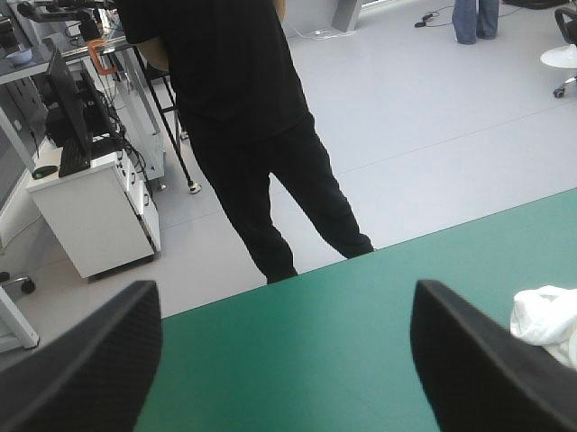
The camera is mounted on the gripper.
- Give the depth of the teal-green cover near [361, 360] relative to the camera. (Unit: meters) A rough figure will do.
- Roughly 0.69 meters.
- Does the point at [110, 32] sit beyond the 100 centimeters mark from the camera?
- Yes.
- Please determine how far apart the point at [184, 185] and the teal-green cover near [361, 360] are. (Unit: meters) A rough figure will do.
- I get 2.50 meters.
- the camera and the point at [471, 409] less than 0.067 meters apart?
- No.
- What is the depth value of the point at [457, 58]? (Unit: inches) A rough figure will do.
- It's roughly 148 inches from the lens.
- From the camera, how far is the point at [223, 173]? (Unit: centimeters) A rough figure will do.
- Roughly 138 centimeters from the viewpoint.
